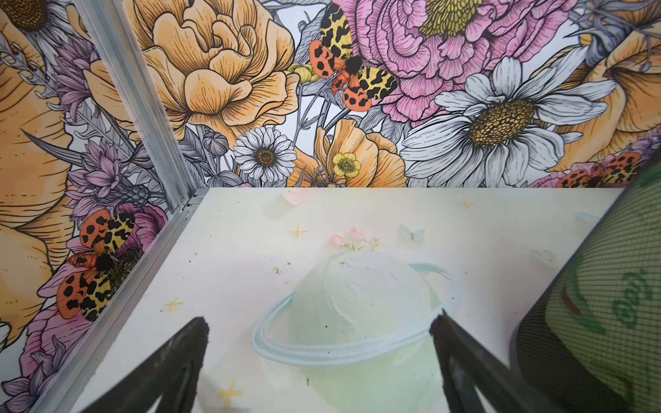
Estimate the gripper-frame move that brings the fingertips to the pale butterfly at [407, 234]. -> Move 14.2 centimetres right, 13.8 centimetres down and 26.2 centimetres forward.
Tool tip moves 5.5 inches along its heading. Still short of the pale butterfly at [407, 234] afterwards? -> yep
